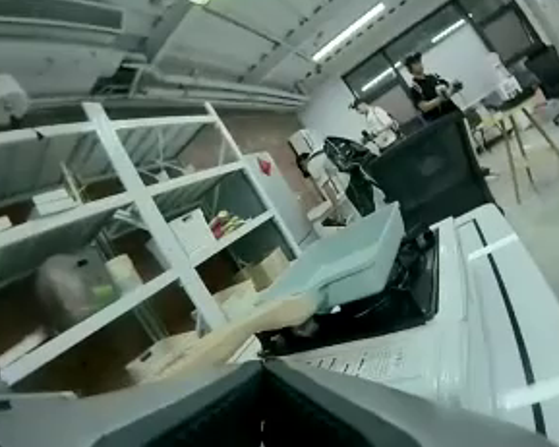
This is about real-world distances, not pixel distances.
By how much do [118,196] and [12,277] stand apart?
0.746 meters

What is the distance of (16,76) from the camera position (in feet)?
4.285

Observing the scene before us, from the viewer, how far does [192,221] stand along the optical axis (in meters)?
1.538

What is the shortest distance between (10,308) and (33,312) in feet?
0.401

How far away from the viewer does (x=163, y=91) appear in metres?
2.390

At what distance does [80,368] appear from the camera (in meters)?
1.278

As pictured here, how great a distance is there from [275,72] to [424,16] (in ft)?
8.456

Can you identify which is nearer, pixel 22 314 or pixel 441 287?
pixel 441 287

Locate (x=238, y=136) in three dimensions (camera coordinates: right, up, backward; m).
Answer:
(-0.502, 1.083, -3.533)

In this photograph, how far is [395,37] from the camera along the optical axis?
4105 mm

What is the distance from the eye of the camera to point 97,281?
3.362ft

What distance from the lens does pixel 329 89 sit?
192.87 inches

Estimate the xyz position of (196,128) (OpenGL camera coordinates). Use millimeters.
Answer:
(-620, 708, -2079)

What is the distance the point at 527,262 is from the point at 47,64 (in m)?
2.326

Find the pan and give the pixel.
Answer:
[354, 256]

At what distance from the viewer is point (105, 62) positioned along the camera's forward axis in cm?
172.5

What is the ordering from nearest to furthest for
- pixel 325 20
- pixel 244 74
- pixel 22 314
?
pixel 22 314 → pixel 325 20 → pixel 244 74

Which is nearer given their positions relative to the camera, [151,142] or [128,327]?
[128,327]
